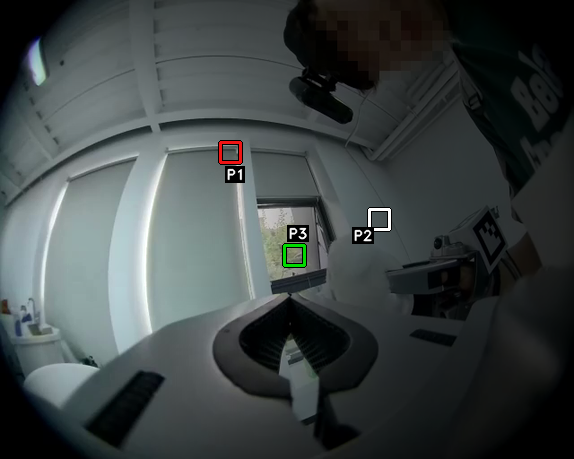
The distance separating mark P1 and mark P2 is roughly 1.7 m.
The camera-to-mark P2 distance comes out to 1.3 m.
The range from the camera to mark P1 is 1.2 m.
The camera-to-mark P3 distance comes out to 1.3 m.
